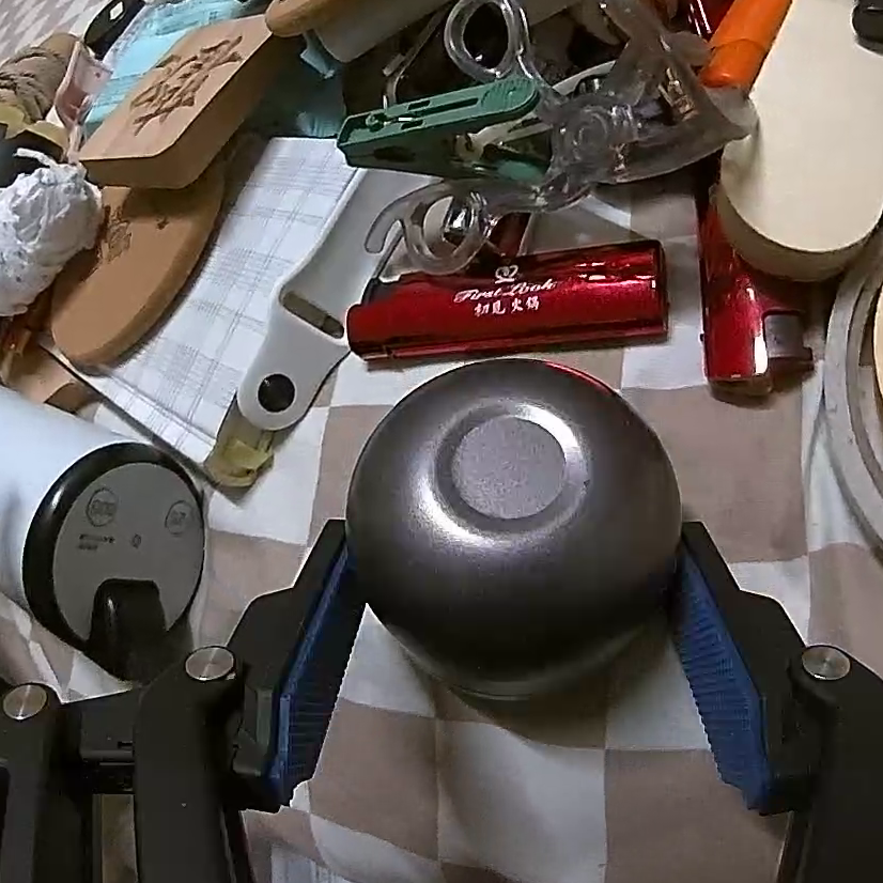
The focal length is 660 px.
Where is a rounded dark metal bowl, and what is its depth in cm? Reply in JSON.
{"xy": [513, 517], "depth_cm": 9.2}
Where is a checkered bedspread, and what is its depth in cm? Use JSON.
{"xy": [413, 783], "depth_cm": 12.8}
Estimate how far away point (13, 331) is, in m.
0.213
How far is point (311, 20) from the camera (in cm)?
15.4
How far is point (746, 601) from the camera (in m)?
0.090
